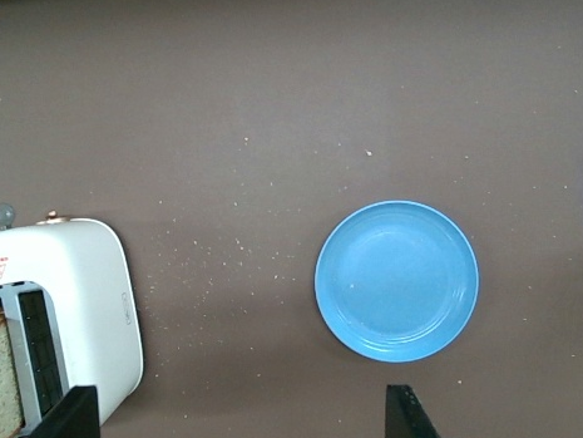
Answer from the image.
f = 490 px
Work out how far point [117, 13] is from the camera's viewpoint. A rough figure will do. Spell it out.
Sixty centimetres

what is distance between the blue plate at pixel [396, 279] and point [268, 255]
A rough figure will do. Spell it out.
Sixteen centimetres

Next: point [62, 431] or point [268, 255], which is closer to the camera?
Point [62, 431]

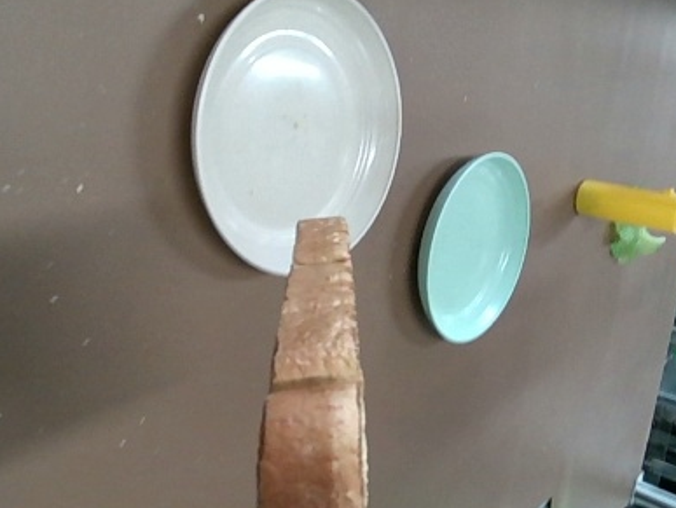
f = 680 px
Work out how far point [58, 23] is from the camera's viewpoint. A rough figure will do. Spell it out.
Thirty-seven centimetres

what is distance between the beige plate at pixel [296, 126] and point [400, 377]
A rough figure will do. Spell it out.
Thirty-one centimetres

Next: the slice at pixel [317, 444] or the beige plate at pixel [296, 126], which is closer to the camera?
The slice

